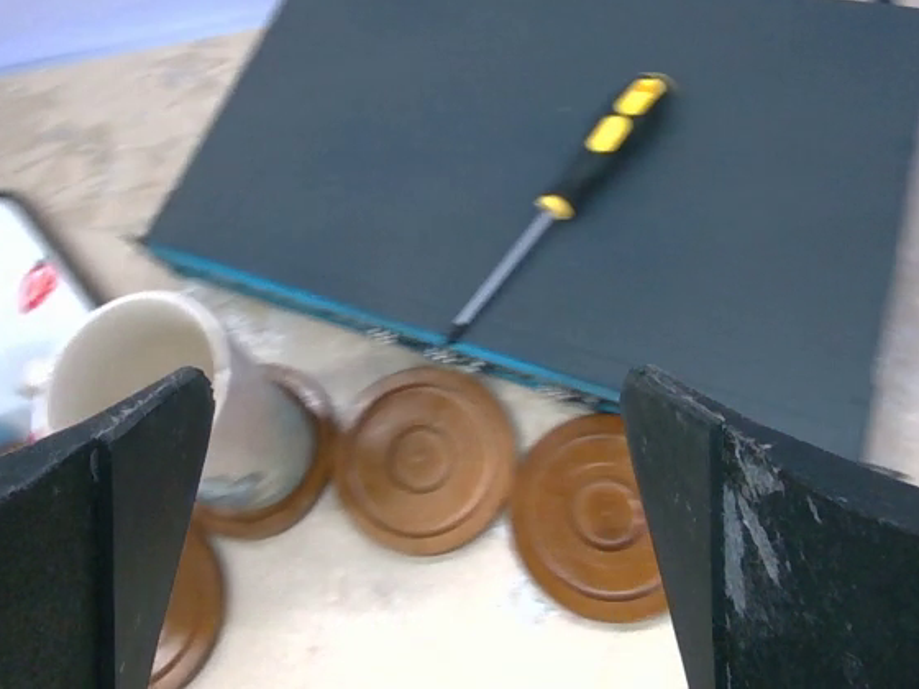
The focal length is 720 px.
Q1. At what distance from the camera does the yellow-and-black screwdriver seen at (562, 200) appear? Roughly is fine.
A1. about 41 centimeters

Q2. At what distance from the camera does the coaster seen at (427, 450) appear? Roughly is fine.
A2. about 42 centimeters

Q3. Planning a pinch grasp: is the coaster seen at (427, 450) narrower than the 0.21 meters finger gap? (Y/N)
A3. Y

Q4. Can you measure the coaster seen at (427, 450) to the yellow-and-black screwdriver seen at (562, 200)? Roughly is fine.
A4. about 16 centimeters

